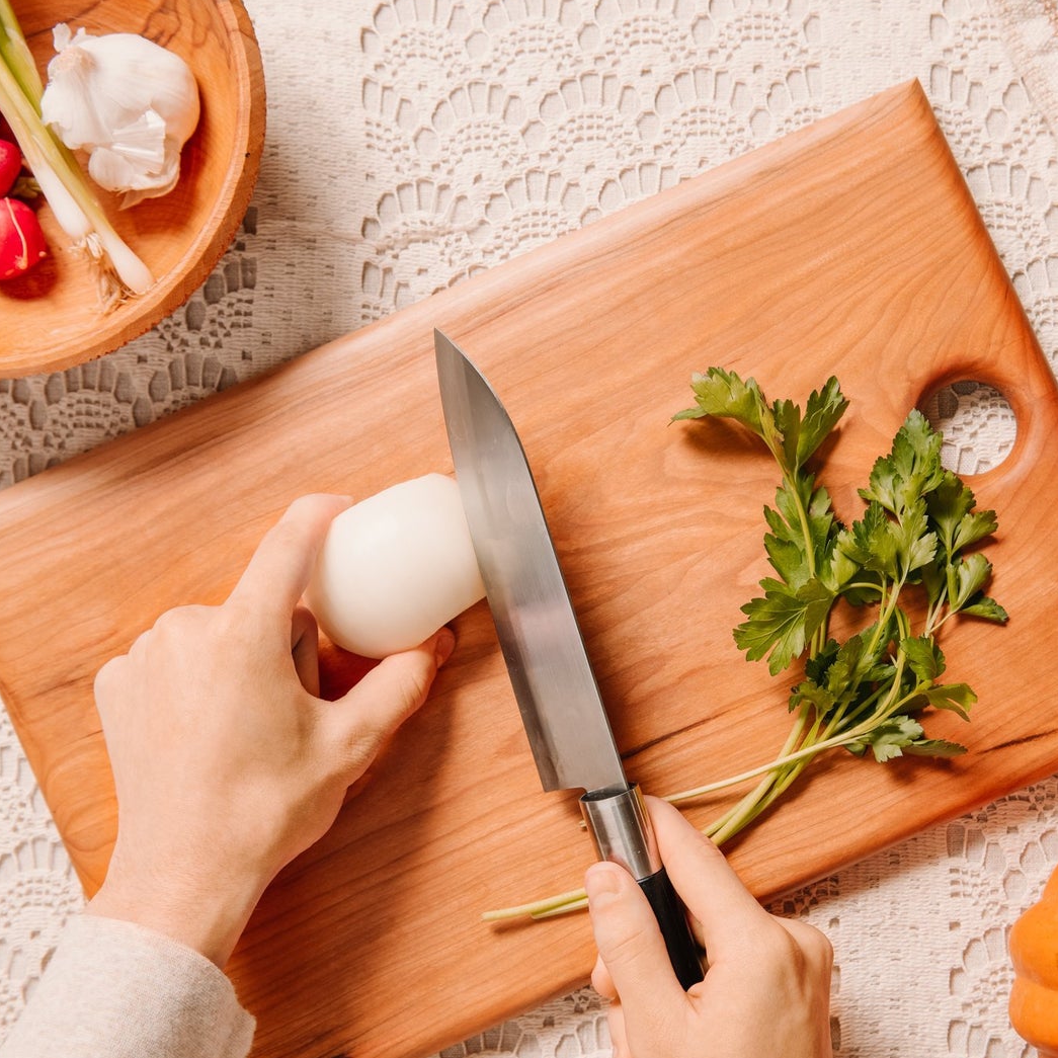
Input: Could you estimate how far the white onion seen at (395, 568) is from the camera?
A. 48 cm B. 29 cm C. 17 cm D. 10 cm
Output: A
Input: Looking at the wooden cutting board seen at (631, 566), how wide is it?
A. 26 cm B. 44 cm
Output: A
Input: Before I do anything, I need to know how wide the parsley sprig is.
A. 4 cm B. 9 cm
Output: B
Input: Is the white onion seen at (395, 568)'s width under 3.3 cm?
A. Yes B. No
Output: B
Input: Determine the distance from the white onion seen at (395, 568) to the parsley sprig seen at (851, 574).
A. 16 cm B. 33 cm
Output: A
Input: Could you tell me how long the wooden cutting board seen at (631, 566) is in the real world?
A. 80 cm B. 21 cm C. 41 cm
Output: C
